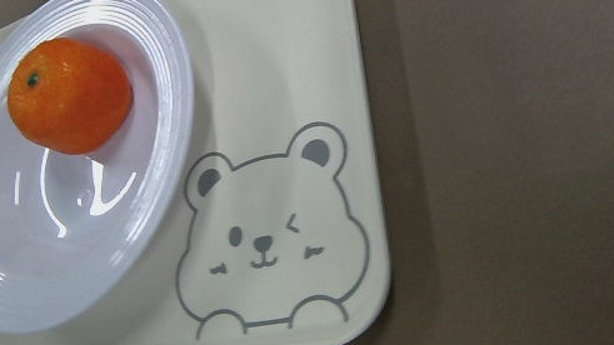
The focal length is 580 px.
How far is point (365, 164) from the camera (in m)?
0.29
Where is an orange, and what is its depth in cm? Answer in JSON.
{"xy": [69, 95], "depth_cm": 34.0}
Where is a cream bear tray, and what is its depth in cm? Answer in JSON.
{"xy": [295, 19], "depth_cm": 34.0}
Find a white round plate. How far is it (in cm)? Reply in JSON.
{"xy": [59, 295], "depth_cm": 35.3}
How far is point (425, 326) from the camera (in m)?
0.25
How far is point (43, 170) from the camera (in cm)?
40.7
